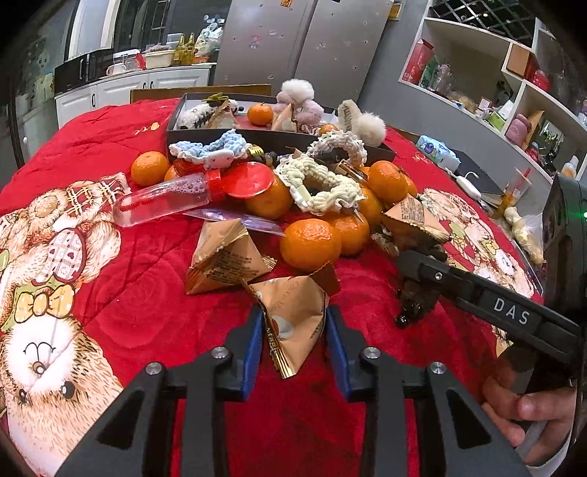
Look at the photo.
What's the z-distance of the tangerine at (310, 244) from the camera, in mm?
135 mm.
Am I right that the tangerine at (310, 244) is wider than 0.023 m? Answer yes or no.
Yes.
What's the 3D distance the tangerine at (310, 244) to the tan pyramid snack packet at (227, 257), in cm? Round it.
5 cm.
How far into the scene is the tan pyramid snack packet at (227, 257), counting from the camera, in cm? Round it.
11 cm.
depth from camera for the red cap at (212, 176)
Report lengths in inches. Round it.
6 in.
